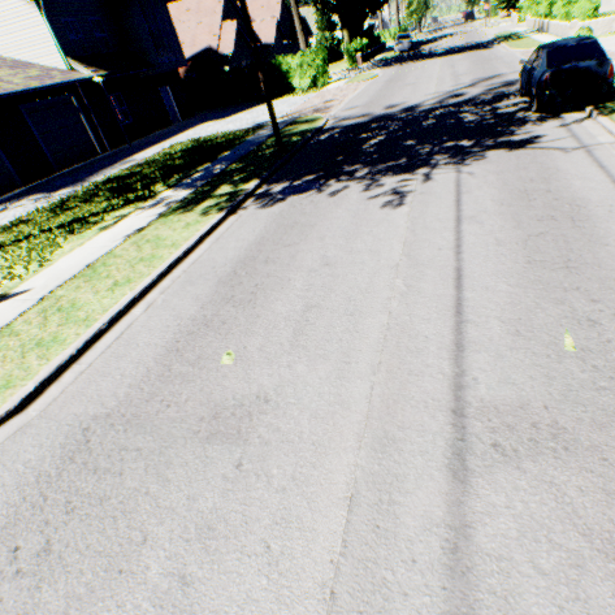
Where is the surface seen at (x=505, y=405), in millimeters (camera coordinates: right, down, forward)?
(1828, 899, 3616)

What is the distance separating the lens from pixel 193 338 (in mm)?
5949

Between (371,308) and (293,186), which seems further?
(293,186)

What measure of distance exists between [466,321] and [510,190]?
435 centimetres

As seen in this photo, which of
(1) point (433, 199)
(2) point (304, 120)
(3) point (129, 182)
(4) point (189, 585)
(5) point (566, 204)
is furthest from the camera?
(2) point (304, 120)

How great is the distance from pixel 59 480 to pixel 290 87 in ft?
109

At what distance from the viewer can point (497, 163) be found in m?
9.24

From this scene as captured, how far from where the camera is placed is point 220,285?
7.20m

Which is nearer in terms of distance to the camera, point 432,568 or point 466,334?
point 432,568

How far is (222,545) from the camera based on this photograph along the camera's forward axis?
3.20 metres

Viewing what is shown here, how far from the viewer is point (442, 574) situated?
2.59 metres

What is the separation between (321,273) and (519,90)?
13.1 meters

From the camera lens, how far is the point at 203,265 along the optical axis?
8.09 m

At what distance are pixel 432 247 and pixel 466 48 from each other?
1457 inches

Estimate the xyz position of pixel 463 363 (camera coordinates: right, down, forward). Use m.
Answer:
(1.65, 0.59, 4.20)

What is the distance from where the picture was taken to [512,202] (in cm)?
729

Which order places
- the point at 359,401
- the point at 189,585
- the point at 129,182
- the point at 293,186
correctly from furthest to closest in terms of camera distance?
the point at 129,182 > the point at 293,186 > the point at 359,401 > the point at 189,585

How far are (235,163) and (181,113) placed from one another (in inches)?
787

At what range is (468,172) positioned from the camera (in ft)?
30.0

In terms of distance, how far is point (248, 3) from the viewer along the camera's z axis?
1993 inches

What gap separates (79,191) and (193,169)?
4.44 metres

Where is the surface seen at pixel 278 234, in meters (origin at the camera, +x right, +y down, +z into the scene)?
(-0.52, -1.44, 8.55)

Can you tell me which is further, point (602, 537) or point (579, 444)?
point (579, 444)
